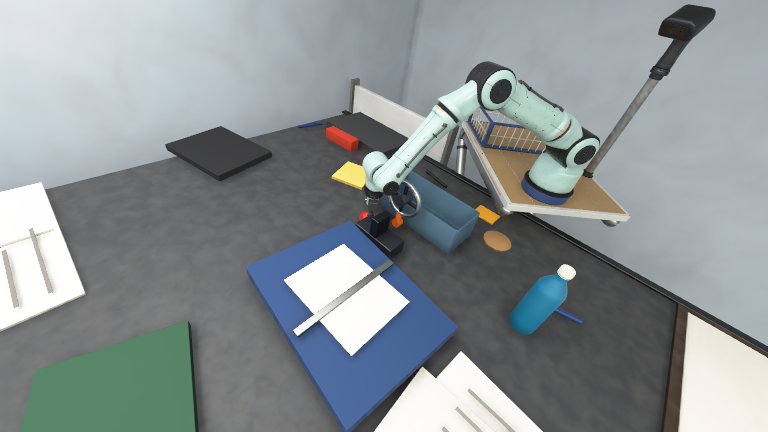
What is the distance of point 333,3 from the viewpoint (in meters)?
1.926

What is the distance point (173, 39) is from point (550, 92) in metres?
2.316

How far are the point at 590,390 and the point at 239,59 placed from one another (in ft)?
7.002

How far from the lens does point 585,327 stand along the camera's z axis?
2.728 ft

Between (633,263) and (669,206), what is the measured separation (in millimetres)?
496

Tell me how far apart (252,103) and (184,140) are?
2.652 feet

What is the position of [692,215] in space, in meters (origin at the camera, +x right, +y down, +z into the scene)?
(1.934, -0.003, 1.827)

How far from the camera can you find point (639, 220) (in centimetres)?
202.7

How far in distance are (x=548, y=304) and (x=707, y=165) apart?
6.126ft

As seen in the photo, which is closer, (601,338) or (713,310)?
(601,338)

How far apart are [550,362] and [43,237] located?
1.383 m

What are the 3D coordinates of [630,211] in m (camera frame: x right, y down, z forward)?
(1.726, -0.032, 2.042)

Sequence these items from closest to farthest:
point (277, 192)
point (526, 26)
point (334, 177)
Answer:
point (277, 192)
point (334, 177)
point (526, 26)

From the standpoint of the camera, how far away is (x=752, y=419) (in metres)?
0.689

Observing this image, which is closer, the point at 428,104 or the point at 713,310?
the point at 713,310

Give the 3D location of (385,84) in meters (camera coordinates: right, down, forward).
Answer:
(0.014, -1.218, 2.700)

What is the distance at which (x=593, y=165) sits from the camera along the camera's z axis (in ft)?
3.908

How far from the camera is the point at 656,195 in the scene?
1908 millimetres

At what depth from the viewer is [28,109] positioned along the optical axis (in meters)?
1.219

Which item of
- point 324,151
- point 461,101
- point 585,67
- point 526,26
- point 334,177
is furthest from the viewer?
point 526,26

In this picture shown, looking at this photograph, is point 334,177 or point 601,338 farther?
point 334,177

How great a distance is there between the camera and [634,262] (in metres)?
2.153

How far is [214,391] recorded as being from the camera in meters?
0.591
